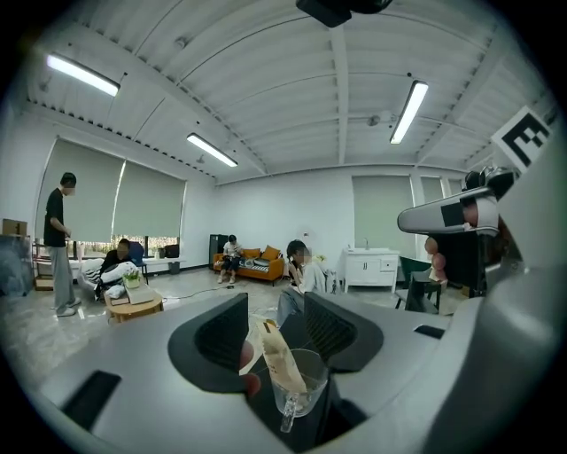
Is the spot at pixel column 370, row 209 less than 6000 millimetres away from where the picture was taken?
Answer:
yes
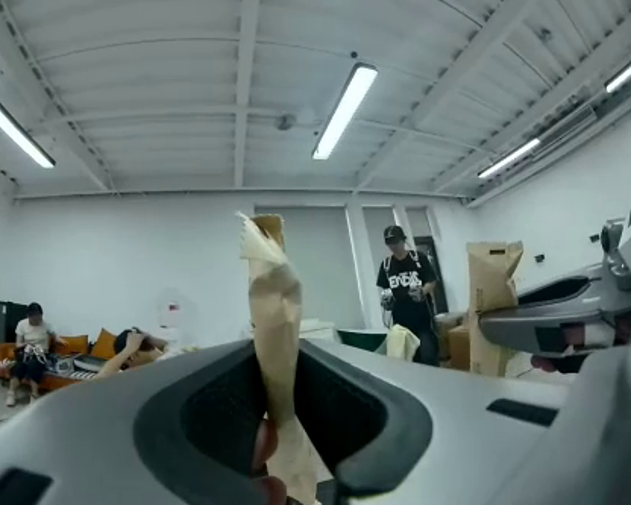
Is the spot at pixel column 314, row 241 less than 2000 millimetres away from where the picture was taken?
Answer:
no
